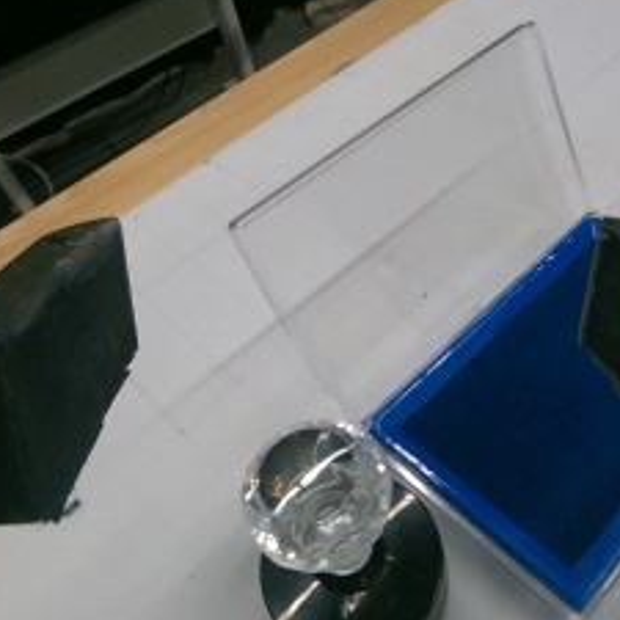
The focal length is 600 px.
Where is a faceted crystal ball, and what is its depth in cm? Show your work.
Pixel: (318, 486)
Edges: (316, 422), (316, 571)
Apparent span = 571 - 422 = 149 px
Physical span ~ 3.2 cm
Distance from the camera = focal length * physical span / apparent span = 600 * 3.2 / 149 = 12.9 cm
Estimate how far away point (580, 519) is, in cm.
17.0
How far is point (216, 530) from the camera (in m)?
0.21
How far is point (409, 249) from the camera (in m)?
0.23
